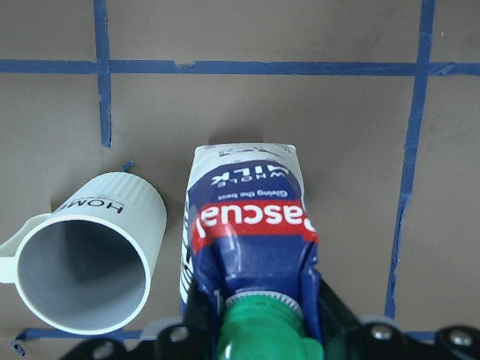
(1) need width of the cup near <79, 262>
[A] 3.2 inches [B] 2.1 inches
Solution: [A] 3.2 inches
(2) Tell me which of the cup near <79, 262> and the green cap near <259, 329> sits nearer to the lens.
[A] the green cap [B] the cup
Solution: [A] the green cap
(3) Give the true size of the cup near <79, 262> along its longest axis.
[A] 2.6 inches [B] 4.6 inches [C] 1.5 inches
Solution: [B] 4.6 inches
